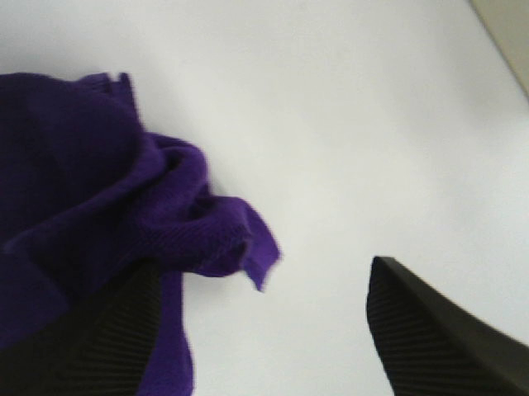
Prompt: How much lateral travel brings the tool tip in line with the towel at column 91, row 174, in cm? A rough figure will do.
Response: left: 6 centimeters

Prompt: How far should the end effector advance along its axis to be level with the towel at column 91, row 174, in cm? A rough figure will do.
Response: roughly 4 centimeters

